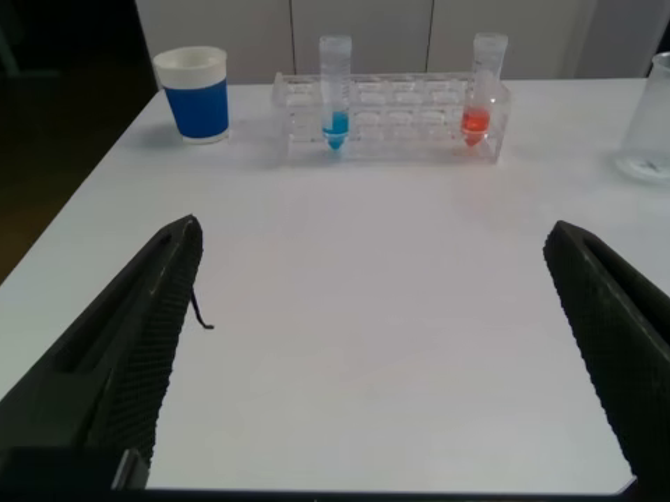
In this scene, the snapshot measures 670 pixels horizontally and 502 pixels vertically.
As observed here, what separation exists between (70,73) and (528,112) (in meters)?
3.274

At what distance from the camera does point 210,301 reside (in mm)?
336

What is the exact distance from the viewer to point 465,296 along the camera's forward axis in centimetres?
33.7

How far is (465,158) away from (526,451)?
1.045 ft

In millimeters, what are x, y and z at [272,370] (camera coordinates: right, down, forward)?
(-40, 77, 291)

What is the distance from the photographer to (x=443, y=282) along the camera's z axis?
348 millimetres

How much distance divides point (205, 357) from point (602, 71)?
1.396 m

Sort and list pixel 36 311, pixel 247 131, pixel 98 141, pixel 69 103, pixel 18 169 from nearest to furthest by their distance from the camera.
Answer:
pixel 36 311
pixel 247 131
pixel 18 169
pixel 98 141
pixel 69 103

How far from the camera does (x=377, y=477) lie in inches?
9.46

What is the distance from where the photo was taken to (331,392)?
0.278m

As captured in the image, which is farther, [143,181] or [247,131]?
[247,131]

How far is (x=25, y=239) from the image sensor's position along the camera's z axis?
1.654 m

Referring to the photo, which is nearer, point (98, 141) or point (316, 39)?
point (316, 39)

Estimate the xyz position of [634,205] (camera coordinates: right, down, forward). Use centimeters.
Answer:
(27.8, -4.2, 41.8)

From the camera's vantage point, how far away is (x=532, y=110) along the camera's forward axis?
574 mm

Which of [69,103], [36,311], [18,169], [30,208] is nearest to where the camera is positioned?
[36,311]

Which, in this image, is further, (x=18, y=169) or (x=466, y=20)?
(x=18, y=169)

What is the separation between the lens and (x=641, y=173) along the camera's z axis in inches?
17.85

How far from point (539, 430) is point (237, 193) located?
1.065ft

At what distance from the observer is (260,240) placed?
38.9cm

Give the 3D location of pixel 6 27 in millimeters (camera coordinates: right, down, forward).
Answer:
(-2224, -1516, 2994)

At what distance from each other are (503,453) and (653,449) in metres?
0.192

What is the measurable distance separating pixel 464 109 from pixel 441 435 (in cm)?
33.1
